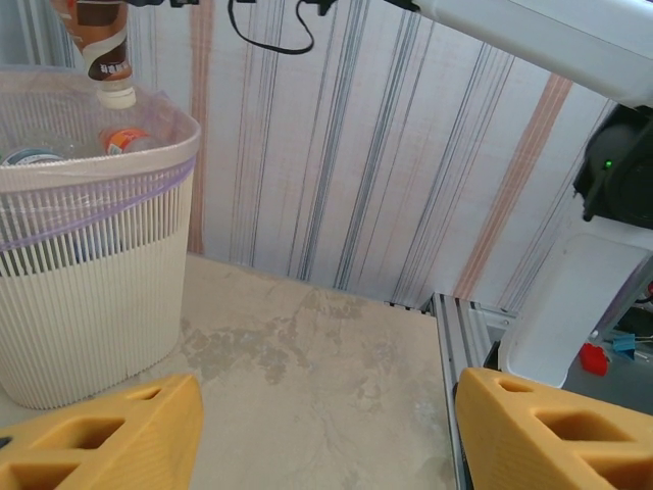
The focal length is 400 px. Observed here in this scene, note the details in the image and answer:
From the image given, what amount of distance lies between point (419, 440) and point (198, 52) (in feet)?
2.082

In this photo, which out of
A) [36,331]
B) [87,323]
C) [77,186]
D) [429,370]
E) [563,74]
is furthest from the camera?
[429,370]

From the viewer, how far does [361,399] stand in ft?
1.728

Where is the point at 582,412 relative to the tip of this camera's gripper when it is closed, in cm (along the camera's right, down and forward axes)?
(4.5, -0.4, -2.4)

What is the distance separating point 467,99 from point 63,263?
552 millimetres

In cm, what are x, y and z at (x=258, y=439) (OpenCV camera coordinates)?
(-7.3, 22.7, 45.5)

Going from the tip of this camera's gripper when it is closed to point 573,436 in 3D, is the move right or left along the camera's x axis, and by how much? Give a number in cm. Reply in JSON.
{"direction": "right", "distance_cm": 4.5}

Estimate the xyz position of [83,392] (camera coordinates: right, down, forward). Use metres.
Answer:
(-0.270, 0.169, 0.445)

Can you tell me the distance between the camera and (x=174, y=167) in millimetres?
371

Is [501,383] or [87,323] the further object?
[87,323]

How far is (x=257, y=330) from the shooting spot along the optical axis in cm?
59.6

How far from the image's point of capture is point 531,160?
0.614m

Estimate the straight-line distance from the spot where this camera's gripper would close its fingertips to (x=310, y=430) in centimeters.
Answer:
42.8

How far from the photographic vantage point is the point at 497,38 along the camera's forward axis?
27.9 centimetres

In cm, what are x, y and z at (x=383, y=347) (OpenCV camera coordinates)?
(9.4, 16.2, 61.4)

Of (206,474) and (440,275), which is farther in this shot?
(440,275)

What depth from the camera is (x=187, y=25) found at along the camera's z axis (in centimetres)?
59.3

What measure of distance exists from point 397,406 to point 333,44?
0.516m

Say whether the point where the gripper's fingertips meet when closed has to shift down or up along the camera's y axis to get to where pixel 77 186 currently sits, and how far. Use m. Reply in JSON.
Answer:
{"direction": "up", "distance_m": 0.078}

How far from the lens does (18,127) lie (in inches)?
18.13

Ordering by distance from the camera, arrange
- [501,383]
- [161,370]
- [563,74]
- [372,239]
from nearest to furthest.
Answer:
[501,383], [563,74], [161,370], [372,239]

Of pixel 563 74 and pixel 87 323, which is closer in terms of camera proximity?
pixel 563 74

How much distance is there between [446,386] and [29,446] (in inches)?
23.07

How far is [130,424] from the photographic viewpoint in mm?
68

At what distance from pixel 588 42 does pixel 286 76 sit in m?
0.435

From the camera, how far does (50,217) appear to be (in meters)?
0.308

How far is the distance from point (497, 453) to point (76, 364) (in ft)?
1.503
